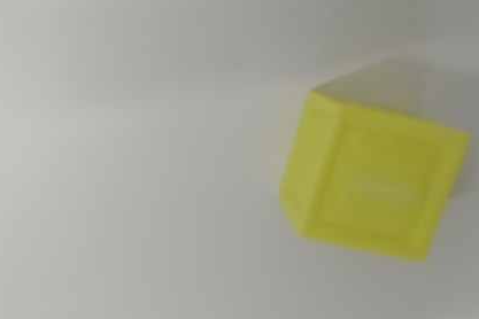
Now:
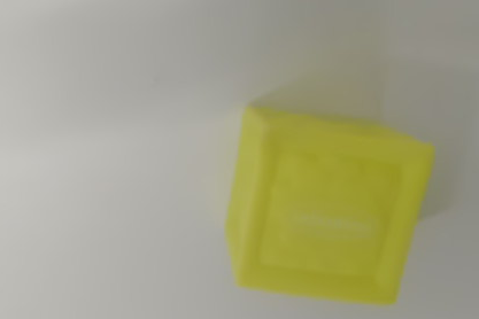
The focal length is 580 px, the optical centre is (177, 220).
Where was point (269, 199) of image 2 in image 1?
[334, 165]
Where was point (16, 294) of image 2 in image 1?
[93, 238]
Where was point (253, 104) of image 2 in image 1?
[314, 91]
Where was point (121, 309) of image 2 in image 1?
[181, 258]
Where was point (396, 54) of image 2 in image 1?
[437, 59]
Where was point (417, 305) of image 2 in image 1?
[432, 274]
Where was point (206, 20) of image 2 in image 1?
[283, 16]
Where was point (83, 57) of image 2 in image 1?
[176, 39]
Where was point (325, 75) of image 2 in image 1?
[377, 71]
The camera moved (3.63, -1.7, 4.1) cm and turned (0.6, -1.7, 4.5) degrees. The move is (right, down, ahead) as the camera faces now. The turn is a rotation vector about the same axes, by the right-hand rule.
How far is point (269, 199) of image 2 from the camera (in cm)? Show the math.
Same point in image 1: (334, 165)
Lens distortion: small
Without the rotation = (334, 165) rotated by (-0.6, 1.7, -4.5) degrees = (348, 158)
Disparity in x = 348 − 269 = 79 px
Pixels from centre = 348 − 177 = 171 px
Depth = (focal length × move right − pixels from centre × move ahead) / disparity = (580 × 3.63 − 171 × 4.1) / 79 = (2105.4 − 701.1) / 79 = 1404.3 / 79 = 17.8 cm
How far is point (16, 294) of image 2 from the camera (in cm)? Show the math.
Same point in image 1: (93, 238)
Lens distortion: small
Without the rotation = (93, 238) rotated by (-0.6, 1.7, -4.5) degrees = (112, 250)
Disparity in x = 112 − 16 = 96 px
Pixels from centre = 112 − 177 = -65 px
Depth = (focal length × move right − pixels from centre × move ahead) / disparity = (580 × 3.63 − (-65) × 4.1) / 96 = (2105.4 − (-266.5)) / 96 = 2371.9 / 96 = 24.7 cm
